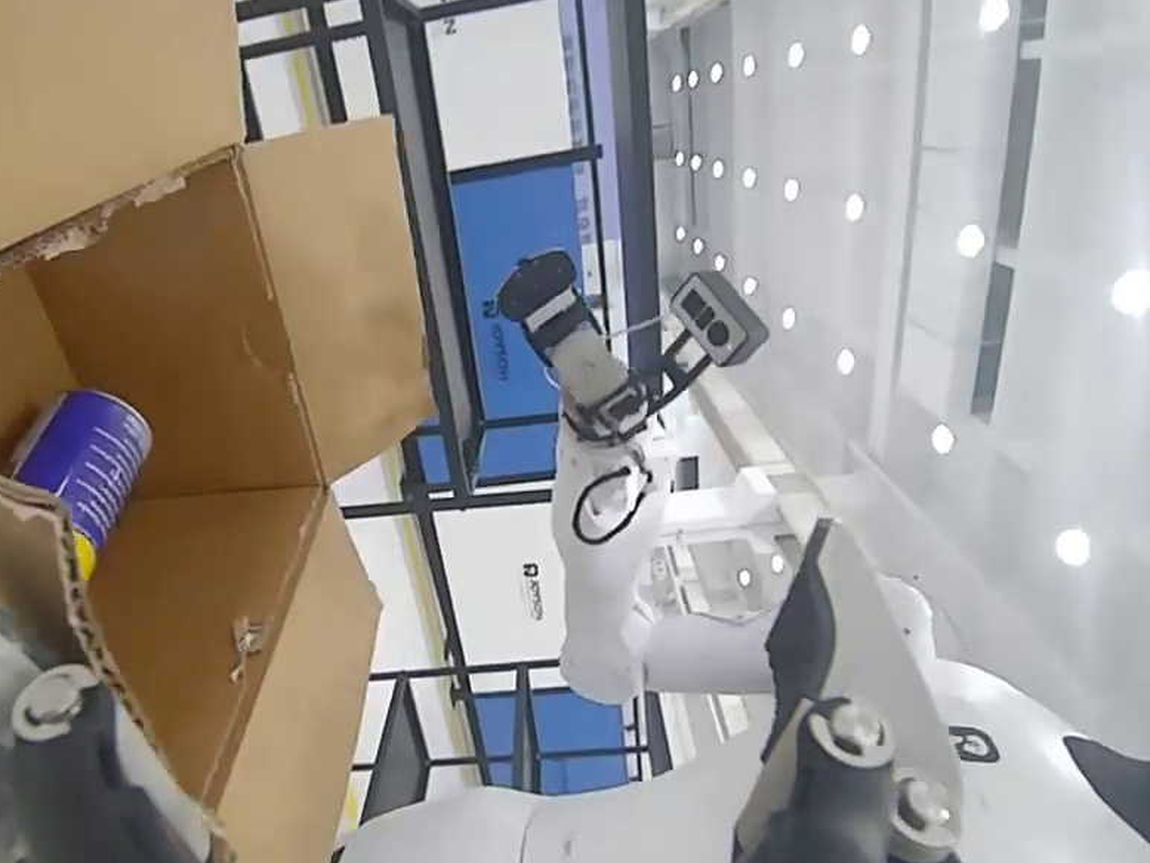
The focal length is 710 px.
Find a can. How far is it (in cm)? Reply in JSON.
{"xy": [86, 450], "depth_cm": 39.7}
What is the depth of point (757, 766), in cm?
56.4
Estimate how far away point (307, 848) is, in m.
0.37
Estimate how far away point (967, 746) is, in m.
0.46
